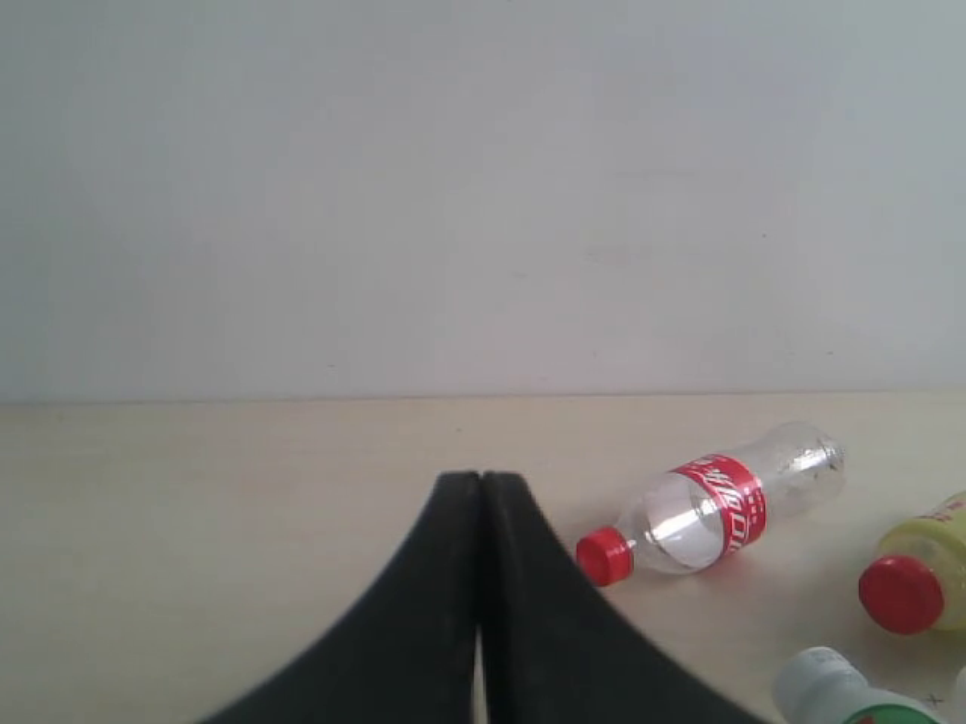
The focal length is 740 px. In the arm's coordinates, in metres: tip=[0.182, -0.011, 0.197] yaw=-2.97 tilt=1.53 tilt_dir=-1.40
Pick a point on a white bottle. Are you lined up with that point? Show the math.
White bottle: at (820, 690)
Spot straight below the gripper: below the picture
Gap right in the picture ≈ 0.152 m
Gap up in the picture ≈ 0.137 m
Picture right, in the arm's axes = (cos(yaw), sin(yaw)) = (cos(-2.97), sin(-2.97)) = (-0.985, -0.171)
Picture up, in the arm's axes = (-sin(yaw), cos(yaw)) = (0.171, -0.985)
Move = gap right × picture right + gap up × picture up = 0.152 × (-0.985, -0.171) + 0.137 × (0.171, -0.985) = (-0.126, -0.161) m
New position = tip + move = (0.182, -0.011) + (-0.126, -0.161) = (0.056, -0.172) m
Distance to move = √((-0.126)² + (-0.161)²) = 0.204 m
Lined up (within 0.02 m)? 0.204 ≥ 0.02, so no
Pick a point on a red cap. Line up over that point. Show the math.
Red cap: at (900, 592)
Spot straight below the gripper: below the picture
Gap right in the picture ≈ 0.240 m
Gap up in the picture ≈ 0.229 m
Picture right, in the arm's axes = (cos(yaw), sin(yaw)) = (cos(-2.97), sin(-2.97)) = (-0.985, -0.171)
Picture up, in the arm's axes = (-sin(yaw), cos(yaw)) = (0.171, -0.985)
Move = gap right × picture right + gap up × picture up = 0.240 × (-0.985, -0.171) + 0.229 × (0.171, -0.985) = (-0.197, -0.267) m
New position = tip + move = (0.182, -0.011) + (-0.197, -0.267) = (-0.015, -0.278) m
Distance to move = √((-0.197)² + (-0.267)²) = 0.332 m
Lined up already (within 0.02 m)? 0.332 ≥ 0.02, so no
